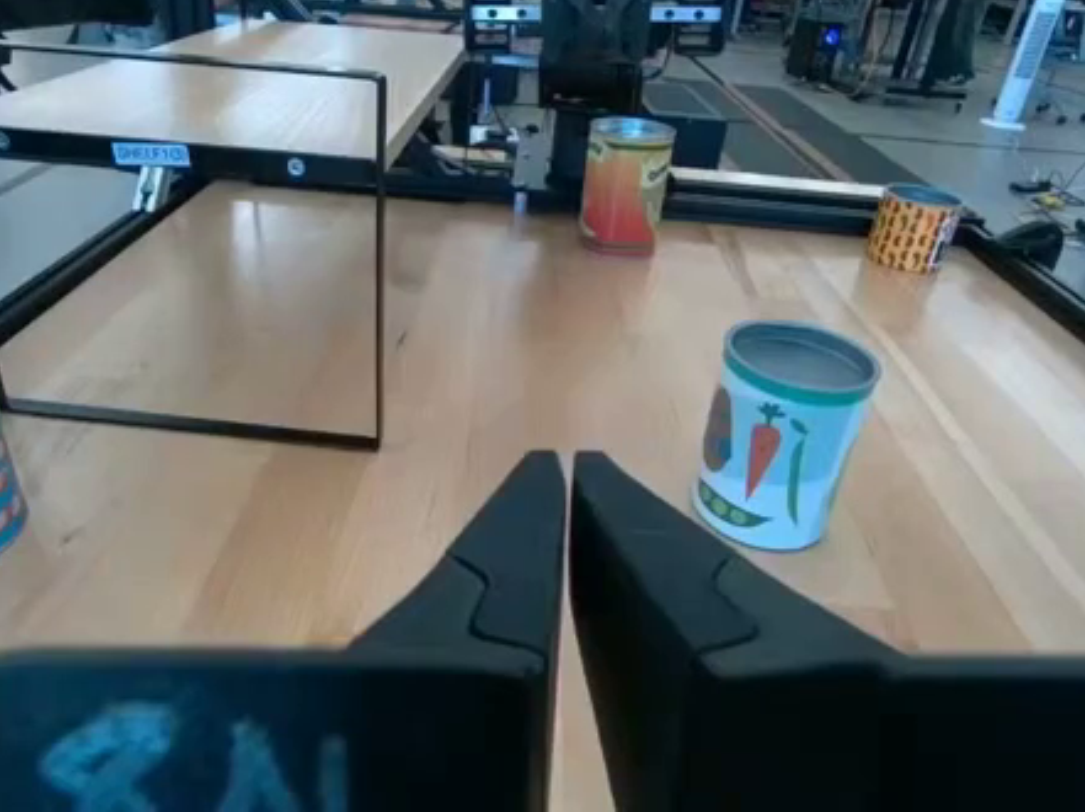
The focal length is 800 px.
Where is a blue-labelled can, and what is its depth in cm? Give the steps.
Pixel: (798, 377)
Edge pixels: (709, 412), (844, 457)
Size in the image = √((844 - 709)² + (457 - 412)²) = 142 px
True size ≈ 5.8 cm
Distance = focal length · true size / size in the image = 800 · 5.8 / 142 = 32.7 cm
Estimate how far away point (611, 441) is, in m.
0.42
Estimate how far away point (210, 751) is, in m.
0.03
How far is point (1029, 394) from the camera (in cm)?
49.6
